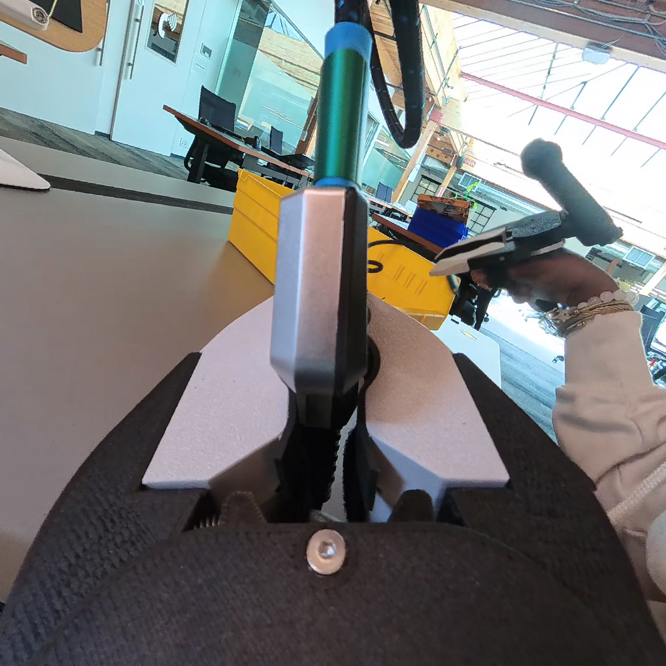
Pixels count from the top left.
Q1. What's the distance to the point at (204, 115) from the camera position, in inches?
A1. 107.9 inches.

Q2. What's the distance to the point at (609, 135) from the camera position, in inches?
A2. 192.5 inches.

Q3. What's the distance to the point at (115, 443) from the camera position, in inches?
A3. 2.8 inches.

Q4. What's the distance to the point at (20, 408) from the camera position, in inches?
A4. 6.2 inches.

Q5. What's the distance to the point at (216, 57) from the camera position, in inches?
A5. 186.5 inches.

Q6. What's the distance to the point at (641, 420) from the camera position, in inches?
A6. 11.8 inches.

